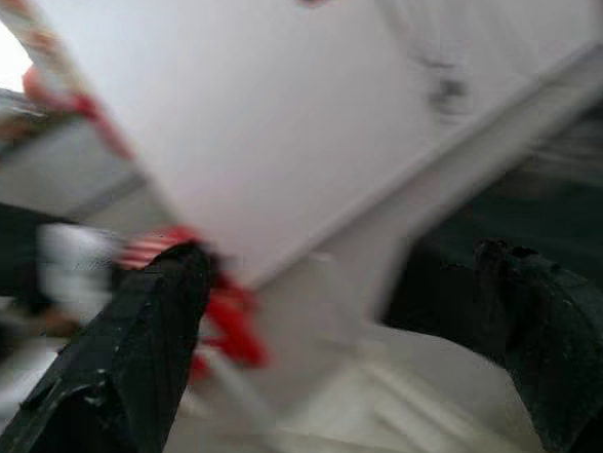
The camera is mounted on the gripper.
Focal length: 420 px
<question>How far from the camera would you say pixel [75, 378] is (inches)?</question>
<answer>About 2.4 in.</answer>
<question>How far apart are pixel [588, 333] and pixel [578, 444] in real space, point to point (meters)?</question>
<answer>I'd say 0.018 m.</answer>
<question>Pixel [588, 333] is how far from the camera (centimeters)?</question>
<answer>About 6.6 cm.</answer>
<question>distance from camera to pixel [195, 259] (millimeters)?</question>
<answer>Close to 96 mm.</answer>
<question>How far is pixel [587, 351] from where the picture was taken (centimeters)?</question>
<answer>Close to 6.6 cm.</answer>
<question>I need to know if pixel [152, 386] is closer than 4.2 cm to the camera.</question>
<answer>no</answer>
